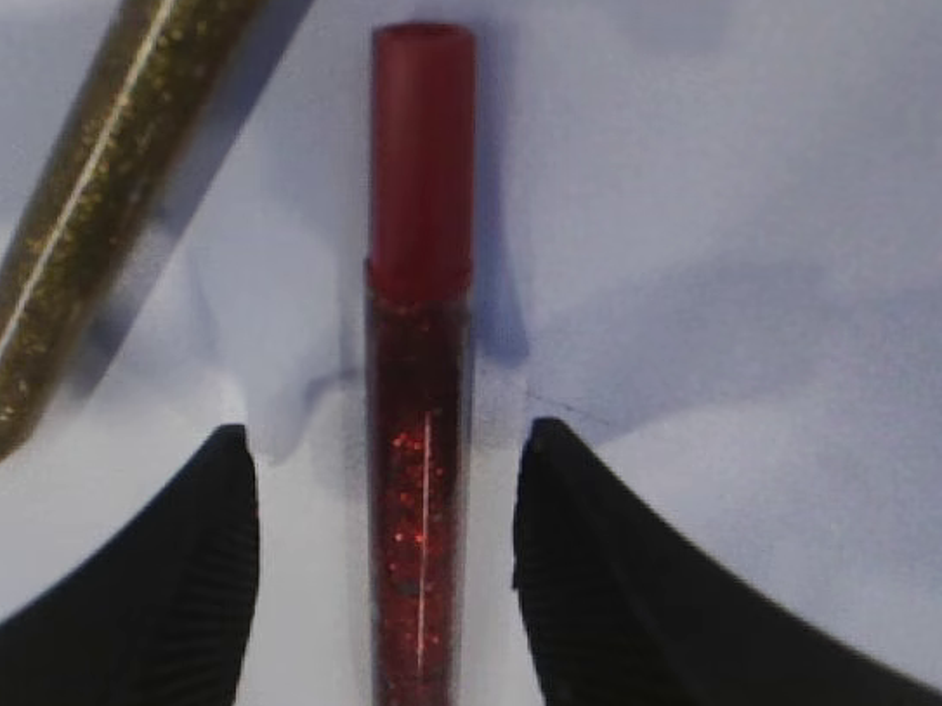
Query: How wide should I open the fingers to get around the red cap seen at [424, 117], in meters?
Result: about 0.01 m
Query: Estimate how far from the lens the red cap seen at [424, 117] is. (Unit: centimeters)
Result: about 10 cm
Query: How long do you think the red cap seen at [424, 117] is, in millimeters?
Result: about 33 mm
